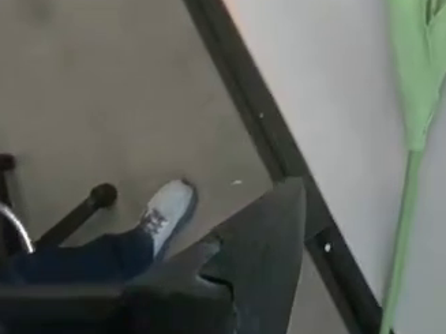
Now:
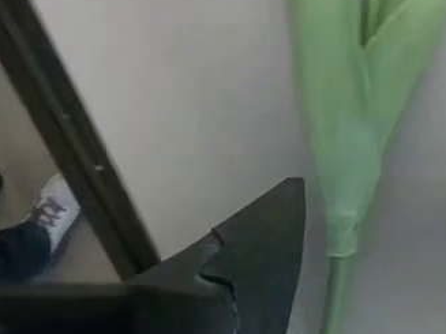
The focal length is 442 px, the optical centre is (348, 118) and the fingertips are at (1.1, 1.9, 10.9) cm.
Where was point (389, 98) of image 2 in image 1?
[442, 58]
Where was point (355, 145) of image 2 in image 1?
[423, 84]
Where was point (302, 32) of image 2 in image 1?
[395, 12]
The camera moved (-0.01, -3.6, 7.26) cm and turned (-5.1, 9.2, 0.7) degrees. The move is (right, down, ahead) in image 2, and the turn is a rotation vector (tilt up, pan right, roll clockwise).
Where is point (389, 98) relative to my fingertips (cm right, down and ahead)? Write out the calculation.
In image 1: (442, 58)
Lens distortion: small
Corrected for the turn = (442, 58) rotated by (5.1, -9.2, -0.7) degrees = (370, 18)
Shift in y = 18 - 98 = -80 px
Pixels from centre = 18 - 118 = -100 px
Depth = (focal length × move down - pixels from centre × move ahead) / shift = (442 × (-3.6) - (-100) × 7.26) / (-80) = (-1591.2 - (-726)) / (-80) = -865.2 / (-80) = 10.8 cm
Right of the camera = (x - centre x) × depth / focal length = (389 - 348) × 10.8 / 442 = 1.0 cm
Down from the camera = (y - centre y) × depth / focal length = (98 - 118) × 10.8 / 442 = -0.5 cm
From the fingertips = (right, down, depth) - fingertips = (1.0, -0.5, 10.8) - (1.1, 1.9, 10.9) = (-0.1, -2.4, -0.1) cm
Would closing now pinch that exact spot? no
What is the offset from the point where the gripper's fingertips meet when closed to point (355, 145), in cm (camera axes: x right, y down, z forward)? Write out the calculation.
In image 1: (423, 84)
Lens distortion: small
Corrected for the turn = (423, 84) rotated by (5.1, -9.2, -0.7) degrees = (351, 44)
Shift in y = 44 - 145 = -101 px
Pixels from centre = 44 - 118 = -74 px
Depth = (focal length × move down - pixels from centre × move ahead) / shift = (442 × (-3.6) - (-74) × 7.26) / (-101) = (-1591.2 - (-537.24)) / (-101) = -1053.96 / (-101) = 10.4 cm
Right of the camera = (x - centre x) × depth / focal length = (355 - 348) × 10.4 / 442 = 0.2 cm
Down from the camera = (y - centre y) × depth / focal length = (145 - 118) × 10.4 / 442 = 0.6 cm
From the fingertips = (right, down, depth) - fingertips = (0.2, 0.6, 10.4) - (1.1, 1.9, 10.9) = (-0.9, -1.3, -0.5) cm
Would closing now pinch that exact spot? maybe
